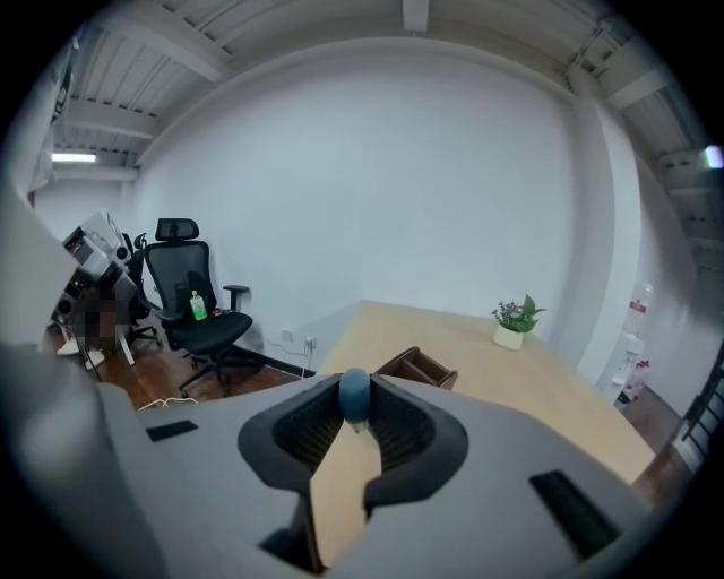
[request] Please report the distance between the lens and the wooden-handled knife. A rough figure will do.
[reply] I don't see a wooden-handled knife.
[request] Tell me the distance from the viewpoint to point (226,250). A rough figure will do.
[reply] ~1070 millimeters
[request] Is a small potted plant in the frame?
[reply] yep
